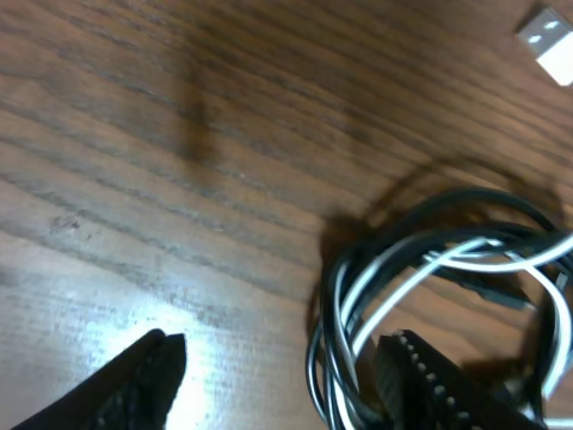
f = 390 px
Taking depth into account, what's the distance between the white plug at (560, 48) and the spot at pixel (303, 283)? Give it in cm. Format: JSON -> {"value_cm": 12.6}
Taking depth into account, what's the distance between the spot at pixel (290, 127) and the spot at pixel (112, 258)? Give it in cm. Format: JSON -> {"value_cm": 7.9}
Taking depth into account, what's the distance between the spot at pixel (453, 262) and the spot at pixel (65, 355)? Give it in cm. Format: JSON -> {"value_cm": 15.2}
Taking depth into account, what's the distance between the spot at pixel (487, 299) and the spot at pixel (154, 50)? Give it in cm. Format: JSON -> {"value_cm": 16.6}
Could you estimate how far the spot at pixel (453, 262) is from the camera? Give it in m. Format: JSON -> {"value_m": 0.151}
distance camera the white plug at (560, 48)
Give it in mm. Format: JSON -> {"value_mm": 137}
